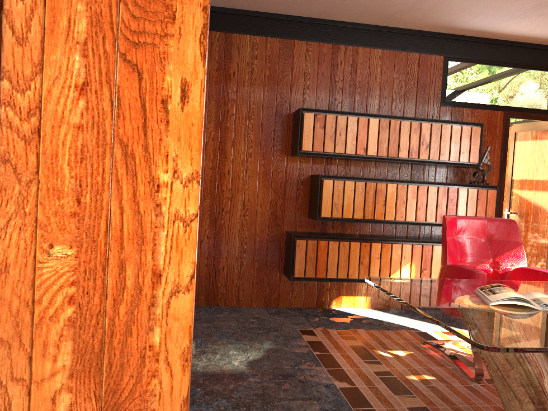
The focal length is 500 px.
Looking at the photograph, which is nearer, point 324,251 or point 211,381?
point 211,381

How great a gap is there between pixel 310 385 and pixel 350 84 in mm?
2737

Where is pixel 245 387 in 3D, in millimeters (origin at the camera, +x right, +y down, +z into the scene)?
(-156, 982, 2683)

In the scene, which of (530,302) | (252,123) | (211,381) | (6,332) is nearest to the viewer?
(6,332)

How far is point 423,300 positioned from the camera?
217 centimetres

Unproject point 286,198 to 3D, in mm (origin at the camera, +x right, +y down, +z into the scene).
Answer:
(112, -65, 4420)

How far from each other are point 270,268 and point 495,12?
9.23ft

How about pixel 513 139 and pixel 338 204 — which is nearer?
pixel 338 204

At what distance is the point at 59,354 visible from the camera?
0.86 metres

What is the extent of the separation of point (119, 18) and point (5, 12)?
18 centimetres

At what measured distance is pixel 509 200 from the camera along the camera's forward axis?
549 centimetres

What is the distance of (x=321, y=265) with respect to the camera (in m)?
4.17

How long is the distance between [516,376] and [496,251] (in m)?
1.60

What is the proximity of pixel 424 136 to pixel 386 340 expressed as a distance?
5.78ft

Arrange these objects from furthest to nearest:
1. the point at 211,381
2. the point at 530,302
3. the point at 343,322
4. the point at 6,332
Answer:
the point at 343,322 > the point at 211,381 > the point at 530,302 > the point at 6,332

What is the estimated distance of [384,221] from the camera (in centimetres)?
427

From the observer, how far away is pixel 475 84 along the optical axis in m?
4.67

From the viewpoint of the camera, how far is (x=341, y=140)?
13.6 feet

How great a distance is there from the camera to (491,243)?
355 cm

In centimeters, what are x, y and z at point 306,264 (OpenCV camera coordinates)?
(27, 49, 415)

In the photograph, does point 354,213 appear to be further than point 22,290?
Yes

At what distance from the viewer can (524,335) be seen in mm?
1718

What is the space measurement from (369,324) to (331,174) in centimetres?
135
